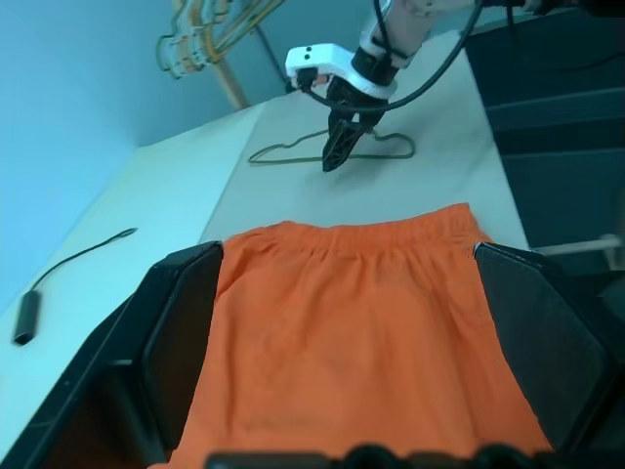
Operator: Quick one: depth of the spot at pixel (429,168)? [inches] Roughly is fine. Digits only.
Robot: 17
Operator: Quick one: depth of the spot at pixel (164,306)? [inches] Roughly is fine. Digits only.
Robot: 3
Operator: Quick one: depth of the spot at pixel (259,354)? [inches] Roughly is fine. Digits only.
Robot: 12
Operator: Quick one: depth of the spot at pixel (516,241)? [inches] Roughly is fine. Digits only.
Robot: 12
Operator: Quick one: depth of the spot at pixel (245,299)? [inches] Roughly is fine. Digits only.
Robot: 14
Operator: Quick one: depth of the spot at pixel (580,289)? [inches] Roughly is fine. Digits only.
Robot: 3
